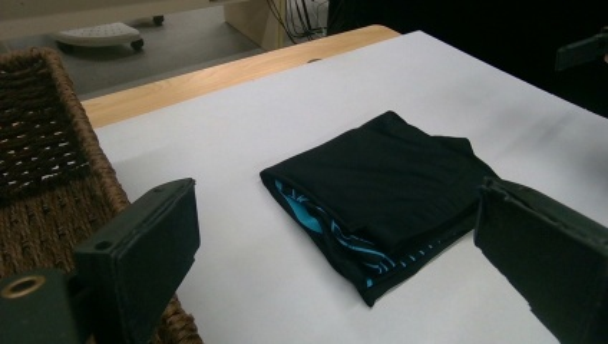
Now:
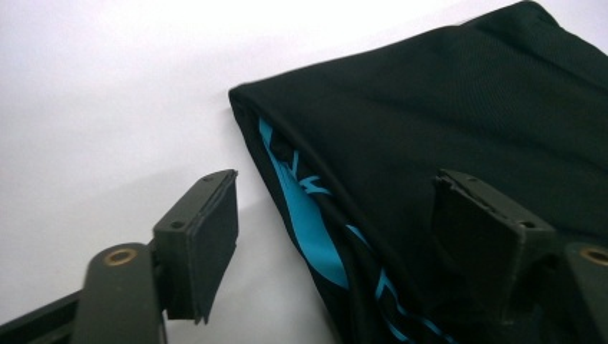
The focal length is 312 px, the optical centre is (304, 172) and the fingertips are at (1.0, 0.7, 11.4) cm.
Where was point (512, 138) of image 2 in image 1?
[382, 170]
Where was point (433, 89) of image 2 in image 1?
[347, 156]
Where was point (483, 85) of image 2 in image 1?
[369, 151]
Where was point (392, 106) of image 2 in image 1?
[329, 166]
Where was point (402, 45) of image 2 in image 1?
[332, 140]
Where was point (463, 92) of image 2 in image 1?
[360, 155]
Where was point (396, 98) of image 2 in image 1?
[331, 162]
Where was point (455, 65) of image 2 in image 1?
[356, 145]
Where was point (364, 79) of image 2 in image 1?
[317, 157]
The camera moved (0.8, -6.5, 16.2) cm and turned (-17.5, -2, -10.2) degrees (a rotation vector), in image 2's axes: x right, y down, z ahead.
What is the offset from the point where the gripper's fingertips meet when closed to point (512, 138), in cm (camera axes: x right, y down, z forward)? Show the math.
In image 1: (382, 170)
Lens distortion: small
Corrected for the turn = (382, 170) rotated by (17.5, 2, 10.2) degrees = (405, 88)
Shift in x = 405 - 512 = -107 px
Pixels from centre = 405 - 304 = 101 px
Depth = (focal length * move right - pixels from centre * move ahead) / shift = (312 * 0.8 - 101 * 16.2) / (-107) = (249.6 - 1636.2) / (-107) = -1386.6 / (-107) = 13.0 cm
Right of the camera = (x - centre x) * depth / focal length = (512 - 304) * 13.0 / 312 = 8.7 cm
Down from the camera = (y - centre y) * depth / focal length = (138 - 172) * 13.0 / 312 = -1.4 cm
From the fingertips = (right, down, depth) - fingertips = (8.7, -1.4, 13.0) - (1.0, 0.7, 11.4) = (7.7, -2.1, 1.6) cm
Would closing now pinch that exact spot? no
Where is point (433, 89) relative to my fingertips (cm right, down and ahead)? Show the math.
In image 1: (347, 156)
Lens distortion: small
Corrected for the turn = (347, 156) rotated by (17.5, 2, 10.2) degrees = (372, 66)
Shift in x = 372 - 433 = -61 px
Pixels from centre = 372 - 304 = 68 px
Depth = (focal length * move right - pixels from centre * move ahead) / shift = (312 * 0.8 - 68 * 16.2) / (-61) = (249.6 - 1101.6) / (-61) = -852 / (-61) = 14.0 cm
Right of the camera = (x - centre x) * depth / focal length = (433 - 304) * 14.0 / 312 = 5.8 cm
Down from the camera = (y - centre y) * depth / focal length = (89 - 172) * 14.0 / 312 = -3.7 cm
From the fingertips = (right, down, depth) - fingertips = (5.8, -3.7, 14.0) - (1.0, 0.7, 11.4) = (4.8, -4.4, 2.6) cm
Would closing now pinch that exact spot? no
